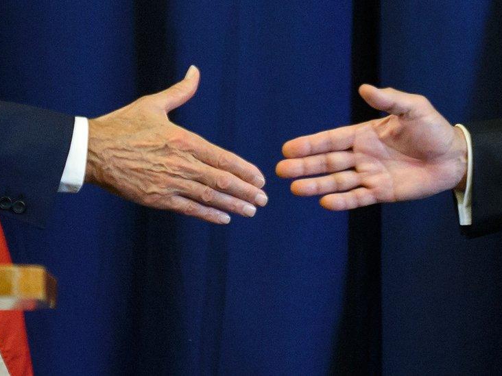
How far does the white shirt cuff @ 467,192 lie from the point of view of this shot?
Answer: About 1.37 meters.
